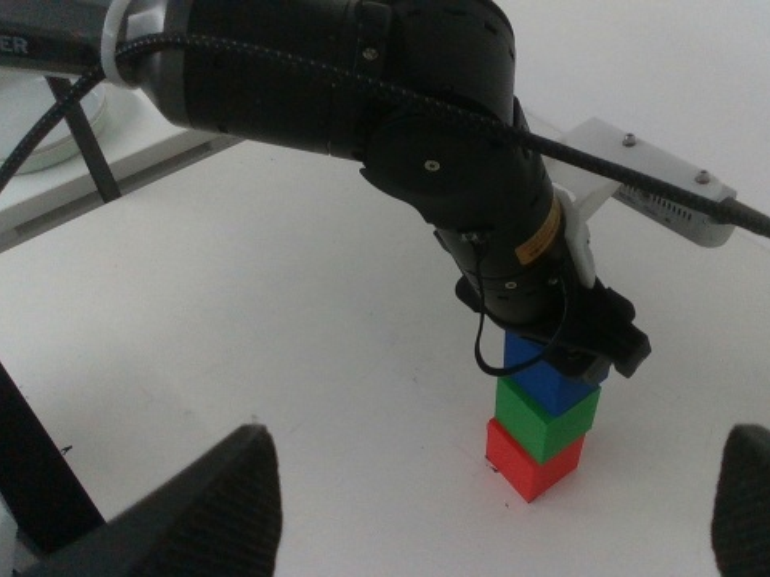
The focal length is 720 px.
**Quick sanity check: is the green cube at x=543, y=431 closer than 50 centimeters to the end effector tips?
(A) No
(B) Yes**
(B)

